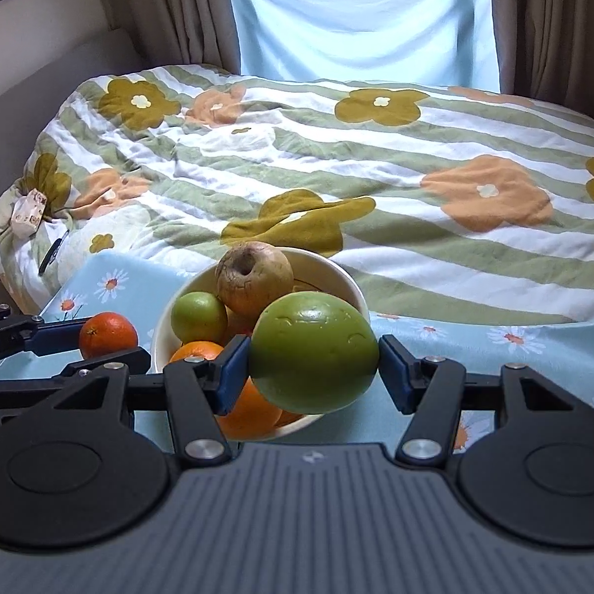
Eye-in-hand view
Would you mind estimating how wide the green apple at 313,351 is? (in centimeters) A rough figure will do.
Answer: 5
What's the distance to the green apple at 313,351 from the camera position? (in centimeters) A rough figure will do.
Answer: 12
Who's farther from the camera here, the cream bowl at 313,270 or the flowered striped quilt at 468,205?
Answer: flowered striped quilt
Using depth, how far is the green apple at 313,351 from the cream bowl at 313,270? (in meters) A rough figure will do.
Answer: 0.24
